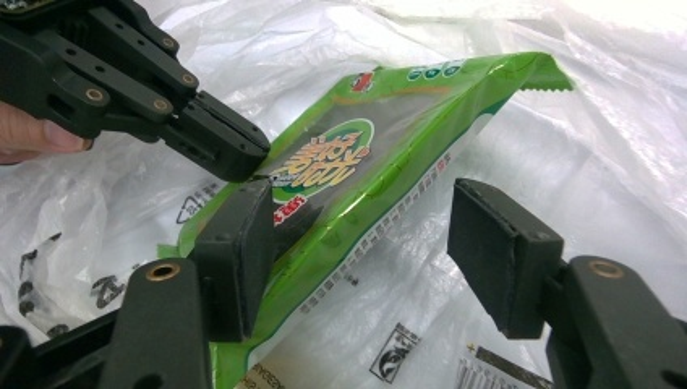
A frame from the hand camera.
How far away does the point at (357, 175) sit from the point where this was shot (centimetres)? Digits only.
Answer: 10.7
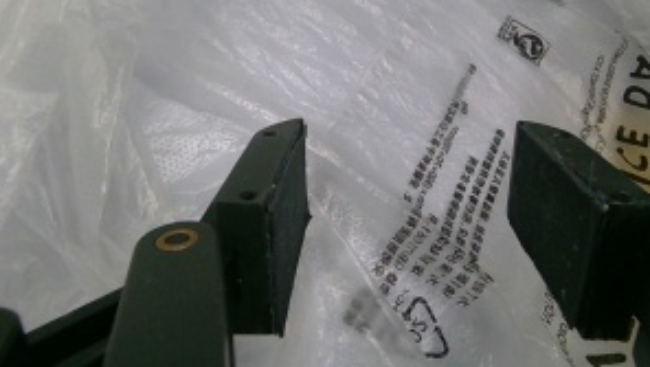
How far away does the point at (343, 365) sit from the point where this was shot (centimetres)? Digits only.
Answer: 12.1
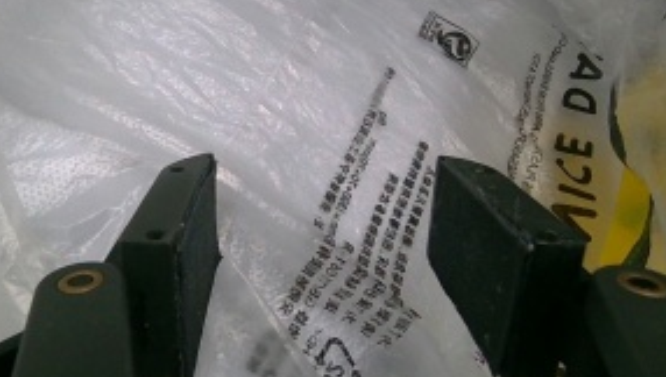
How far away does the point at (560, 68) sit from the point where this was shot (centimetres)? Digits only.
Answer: 20.6
